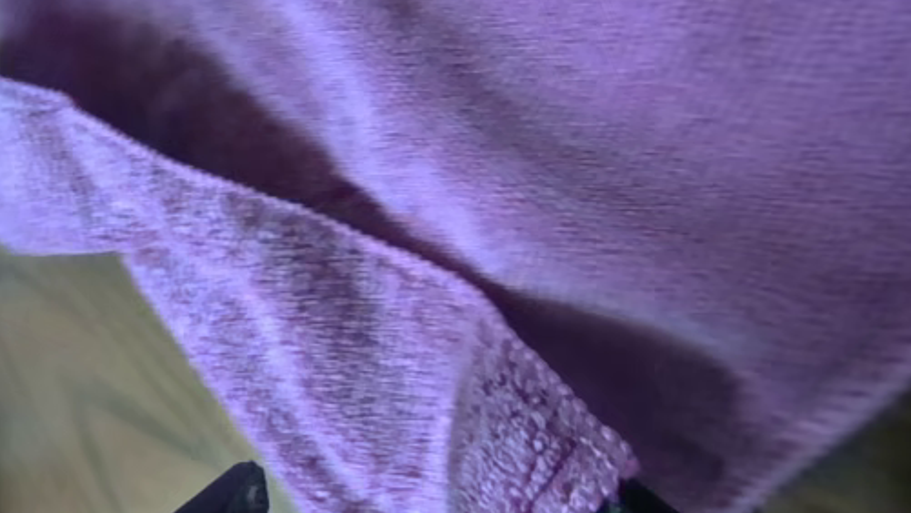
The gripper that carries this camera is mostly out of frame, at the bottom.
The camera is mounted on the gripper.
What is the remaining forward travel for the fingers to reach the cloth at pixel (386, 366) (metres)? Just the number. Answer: 0.033
